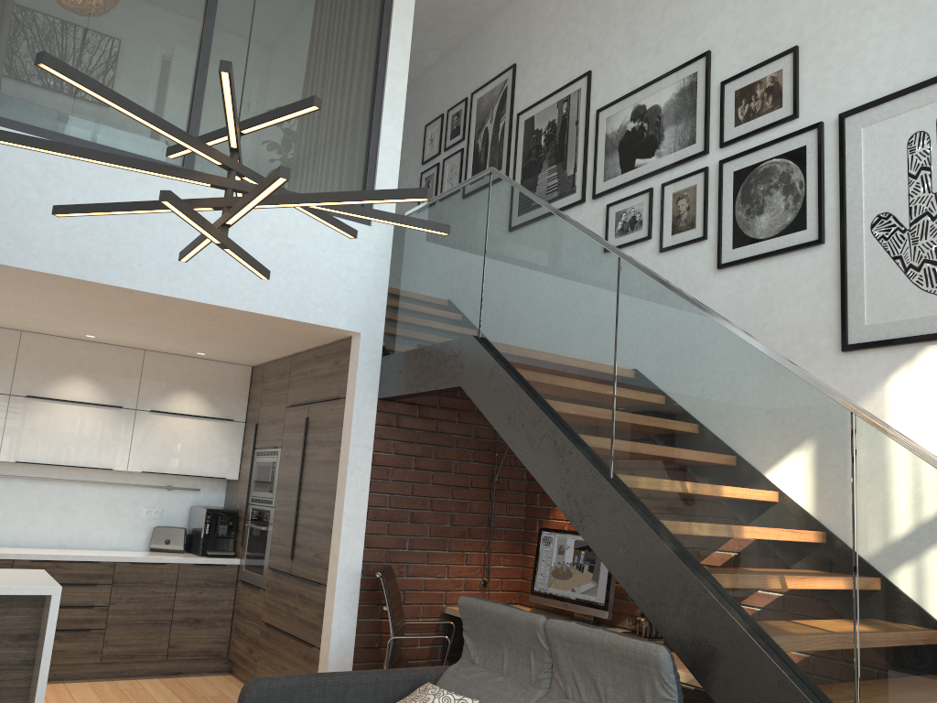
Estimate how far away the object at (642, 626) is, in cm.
436.5
